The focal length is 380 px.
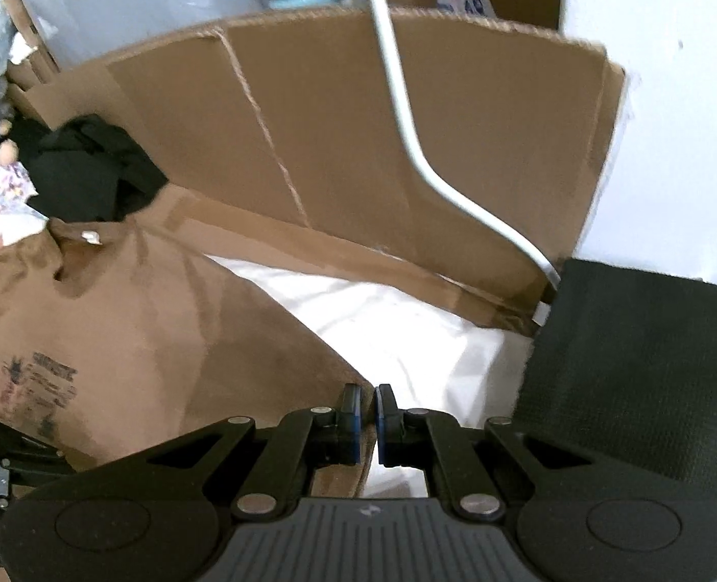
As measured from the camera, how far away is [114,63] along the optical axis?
0.947 ft

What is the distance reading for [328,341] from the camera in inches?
11.22

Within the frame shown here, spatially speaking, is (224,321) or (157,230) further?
(157,230)

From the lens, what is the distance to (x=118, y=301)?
0.367 metres

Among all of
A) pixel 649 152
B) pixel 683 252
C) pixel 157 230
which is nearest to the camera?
pixel 649 152

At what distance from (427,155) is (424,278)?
0.428 feet

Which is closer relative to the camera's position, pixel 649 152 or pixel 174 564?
pixel 174 564

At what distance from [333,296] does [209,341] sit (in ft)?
0.385

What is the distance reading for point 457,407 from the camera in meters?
0.243

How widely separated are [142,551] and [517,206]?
0.765 feet

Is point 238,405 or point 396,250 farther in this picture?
point 396,250

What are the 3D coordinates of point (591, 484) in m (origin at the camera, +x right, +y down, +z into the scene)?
(0.043, 0.036, 0.055)

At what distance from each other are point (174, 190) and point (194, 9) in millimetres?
269

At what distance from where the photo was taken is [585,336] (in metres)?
0.175

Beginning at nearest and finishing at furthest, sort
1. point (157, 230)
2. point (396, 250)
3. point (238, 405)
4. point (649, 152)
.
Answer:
point (649, 152), point (238, 405), point (396, 250), point (157, 230)

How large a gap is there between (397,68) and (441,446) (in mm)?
161

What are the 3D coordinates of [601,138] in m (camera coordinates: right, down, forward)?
(0.113, -0.074, 0.142)

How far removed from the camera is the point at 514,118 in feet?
0.539

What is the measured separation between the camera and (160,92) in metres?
0.304

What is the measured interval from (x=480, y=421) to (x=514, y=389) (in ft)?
0.105

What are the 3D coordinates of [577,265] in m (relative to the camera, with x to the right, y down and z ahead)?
(0.134, -0.017, 0.204)

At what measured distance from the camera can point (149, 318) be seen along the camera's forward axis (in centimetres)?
34.8

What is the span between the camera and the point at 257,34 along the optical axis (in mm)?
196
